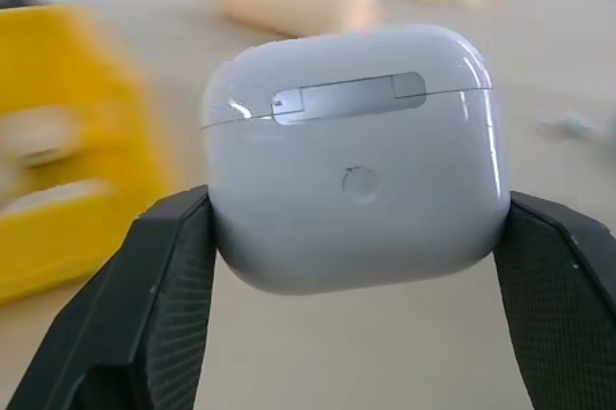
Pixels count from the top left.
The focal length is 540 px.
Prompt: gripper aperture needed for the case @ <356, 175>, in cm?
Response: 4.9 cm or so.

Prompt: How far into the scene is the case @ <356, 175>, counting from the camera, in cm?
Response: Looks like 9.0 cm.

